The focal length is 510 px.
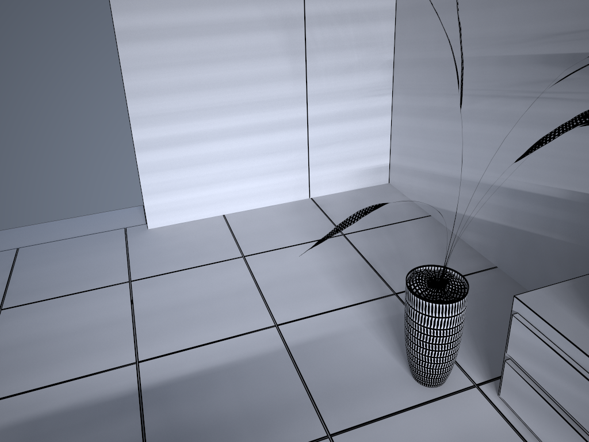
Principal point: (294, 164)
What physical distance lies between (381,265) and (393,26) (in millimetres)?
1499

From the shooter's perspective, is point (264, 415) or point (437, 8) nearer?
point (264, 415)

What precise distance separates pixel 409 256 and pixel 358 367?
2.82 ft

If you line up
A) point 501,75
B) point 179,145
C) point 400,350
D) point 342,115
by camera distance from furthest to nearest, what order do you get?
point 342,115
point 179,145
point 501,75
point 400,350

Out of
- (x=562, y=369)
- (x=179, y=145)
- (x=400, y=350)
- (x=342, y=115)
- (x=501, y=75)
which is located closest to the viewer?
(x=562, y=369)

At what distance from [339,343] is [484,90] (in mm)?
1393

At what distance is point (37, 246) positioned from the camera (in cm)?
298

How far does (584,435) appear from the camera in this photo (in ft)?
4.86

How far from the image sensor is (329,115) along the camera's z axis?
3256 mm

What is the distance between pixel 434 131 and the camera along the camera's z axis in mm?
2967

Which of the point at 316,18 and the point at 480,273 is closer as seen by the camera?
the point at 480,273

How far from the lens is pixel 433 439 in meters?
1.72

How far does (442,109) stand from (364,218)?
0.81 meters

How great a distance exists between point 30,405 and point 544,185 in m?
2.27

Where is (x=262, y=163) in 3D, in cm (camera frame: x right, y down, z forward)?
(-21, -1, 322)

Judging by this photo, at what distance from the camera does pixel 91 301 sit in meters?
2.48

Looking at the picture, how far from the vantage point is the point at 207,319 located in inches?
91.6

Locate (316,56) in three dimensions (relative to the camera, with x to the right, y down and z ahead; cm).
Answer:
(13, -66, 309)

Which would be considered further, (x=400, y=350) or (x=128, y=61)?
(x=128, y=61)

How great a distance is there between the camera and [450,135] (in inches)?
111

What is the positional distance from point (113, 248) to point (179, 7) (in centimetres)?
141

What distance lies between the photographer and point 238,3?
2.82 meters

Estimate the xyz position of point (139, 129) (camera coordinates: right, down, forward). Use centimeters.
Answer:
(-88, -20, 288)
